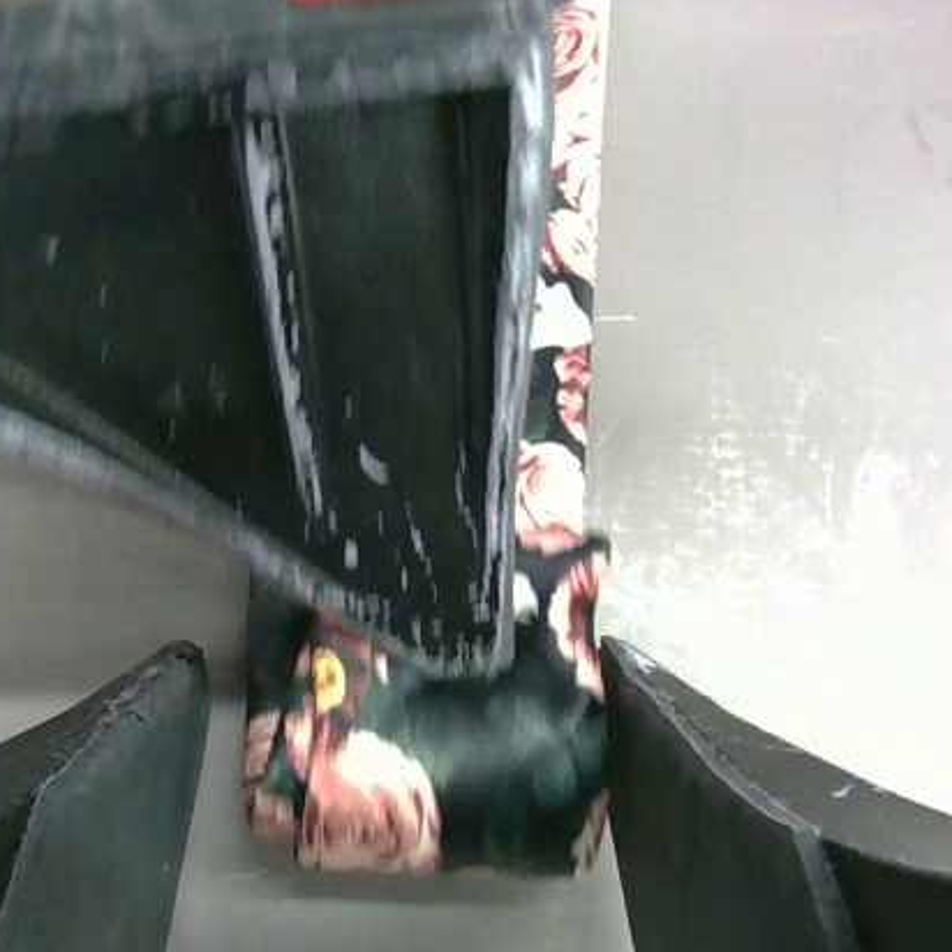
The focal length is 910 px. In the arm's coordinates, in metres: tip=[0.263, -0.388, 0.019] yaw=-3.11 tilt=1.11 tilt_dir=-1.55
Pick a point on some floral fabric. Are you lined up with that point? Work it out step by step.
Floral fabric: pixel (382, 768)
Where the gripper would land if lowered straight down: (396, 665)
Gap right in the image ≈ -0.003 m
Gap up in the image ≈ -0.017 m
Image right, in the arm's axes = (cos(yaw), sin(yaw)) = (cos(-3.11), sin(-3.11)) = (-1.000, -0.032)
Image up, in the arm's axes = (-sin(yaw), cos(yaw)) = (0.032, -1.000)
Move = gap right × image right + gap up × image up = -0.003 × (-1.000, -0.032) + (-0.017) × (0.032, -1.000) = (0.002, 0.017) m
New position = tip + move = (0.263, -0.388) + (0.002, 0.017) = (0.265, -0.371) m
Distance to move = √(0.002² + 0.017²) = 0.017 m
Lined up (within 0.02 m)? 0.017 < 0.02, so yes
